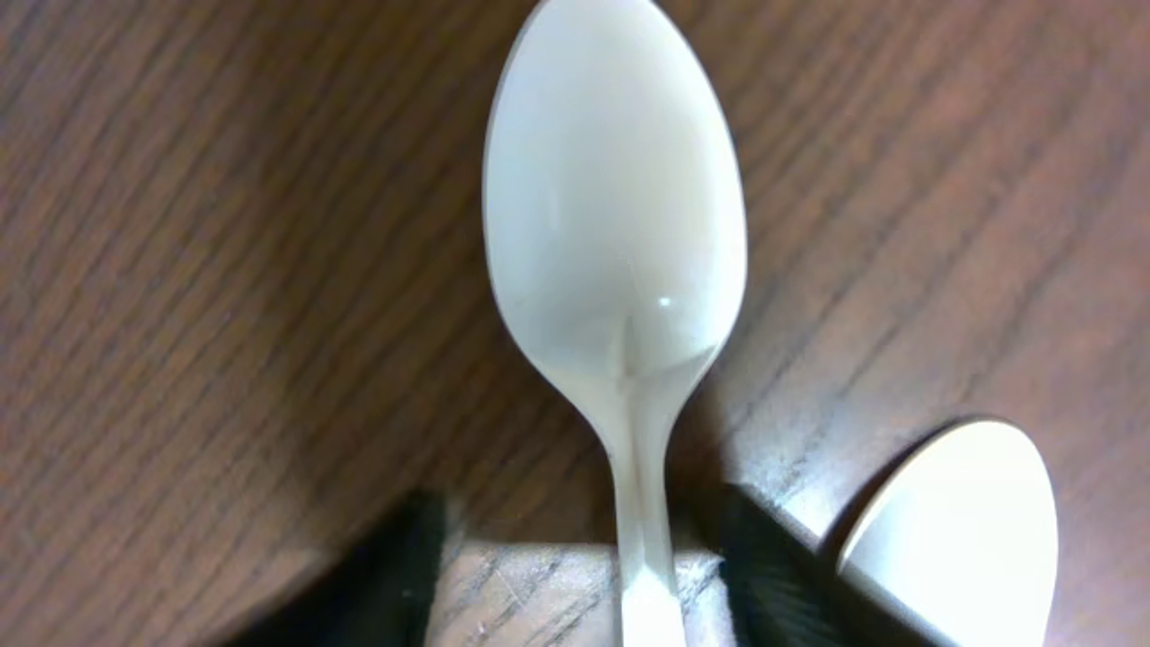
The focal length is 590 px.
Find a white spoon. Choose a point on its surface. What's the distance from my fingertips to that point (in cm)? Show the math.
Where the fingertips would meet: at (568, 535), depth ≈ 9.5 cm
White spoon: at (953, 541), depth ≈ 9.5 cm
Forward = object depth - fingertip depth = 9.5 - 9.5 = 0.0 cm
Right of the fingertips ≈ 6.3 cm
Down from the fingertips ≈ 0.1 cm
Total distance = sqrt(forward^2 + right^2 + down^2) = sqrt(0.0^2 + 6.3^2 + 0.1^2) = 6.3 cm
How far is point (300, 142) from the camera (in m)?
0.09
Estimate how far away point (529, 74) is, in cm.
8.4
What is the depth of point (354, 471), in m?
0.10
